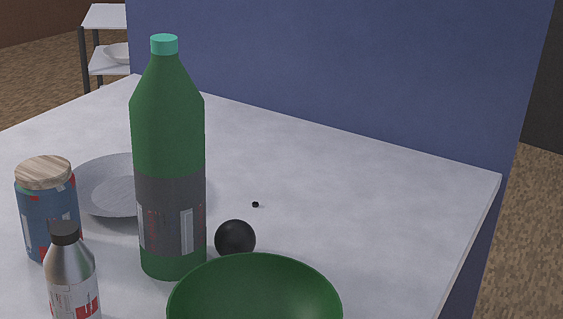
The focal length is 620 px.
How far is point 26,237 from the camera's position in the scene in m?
0.798

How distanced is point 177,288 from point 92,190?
1.124 feet

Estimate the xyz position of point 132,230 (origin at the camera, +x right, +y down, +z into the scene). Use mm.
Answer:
(-216, 102, 890)

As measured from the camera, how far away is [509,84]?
1.021 metres

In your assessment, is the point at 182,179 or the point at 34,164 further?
the point at 34,164

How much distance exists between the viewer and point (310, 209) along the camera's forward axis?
96.0 centimetres

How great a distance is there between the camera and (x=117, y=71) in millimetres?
2080

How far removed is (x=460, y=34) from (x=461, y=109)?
13.3 cm

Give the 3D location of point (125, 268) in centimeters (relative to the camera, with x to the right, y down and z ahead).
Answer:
(-20.6, 14.4, 81.5)

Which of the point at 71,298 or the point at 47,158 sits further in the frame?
the point at 47,158

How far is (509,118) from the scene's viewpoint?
1.044 meters

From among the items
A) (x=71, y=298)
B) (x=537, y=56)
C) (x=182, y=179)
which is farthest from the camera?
(x=537, y=56)

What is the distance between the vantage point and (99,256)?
83.3cm

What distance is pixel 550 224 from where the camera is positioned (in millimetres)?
2536

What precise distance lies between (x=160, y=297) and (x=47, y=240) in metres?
0.165

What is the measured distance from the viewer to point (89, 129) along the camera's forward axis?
116.6 cm

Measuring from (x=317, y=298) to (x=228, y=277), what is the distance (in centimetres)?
11.2
